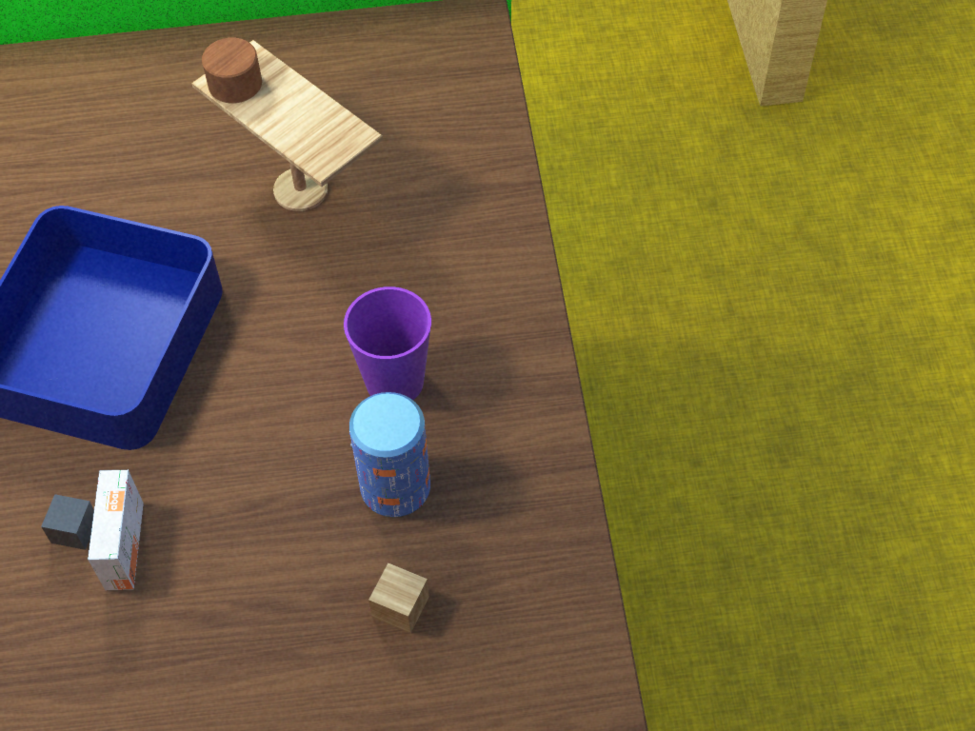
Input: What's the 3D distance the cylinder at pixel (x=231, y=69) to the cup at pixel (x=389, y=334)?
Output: 0.30 m.
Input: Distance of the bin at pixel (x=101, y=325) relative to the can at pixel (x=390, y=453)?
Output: 0.39 m.
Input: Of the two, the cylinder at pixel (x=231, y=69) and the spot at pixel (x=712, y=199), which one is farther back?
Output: The spot at pixel (x=712, y=199).
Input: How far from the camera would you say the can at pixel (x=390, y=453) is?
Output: 1.27 m.
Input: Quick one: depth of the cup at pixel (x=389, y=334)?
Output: 1.43 m.
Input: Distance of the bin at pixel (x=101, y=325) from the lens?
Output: 1.49 m.
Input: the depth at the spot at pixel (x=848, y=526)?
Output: 2.23 m.
